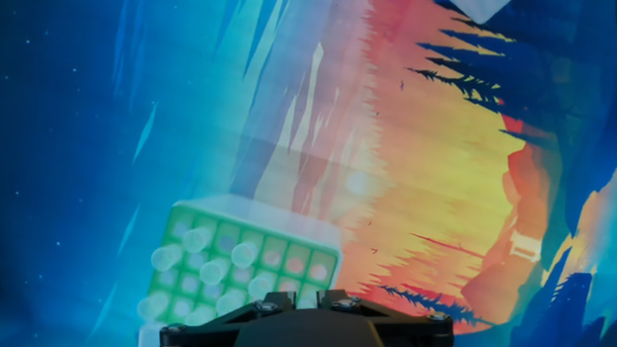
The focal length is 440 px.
**Question:** What depth would a depth sensor at the camera report for the spot at pixel (357, 143), in inches?
**Answer:** approx. 17.0 inches

**Question:** Depth reading at the spot at pixel (507, 316), in inches?
**Answer:** approx. 16.8 inches

**Question:** how far is it the spot at pixel (570, 330) to the spot at pixel (356, 284)
Use inches.
**Answer:** approx. 8.1 inches

**Question:** How far off is the spot at pixel (570, 330) from whoever took this picture, in inches?
**Answer:** approx. 16.6 inches

**Question:** please estimate depth for the spot at pixel (372, 107)
Use inches.
**Answer:** approx. 16.9 inches

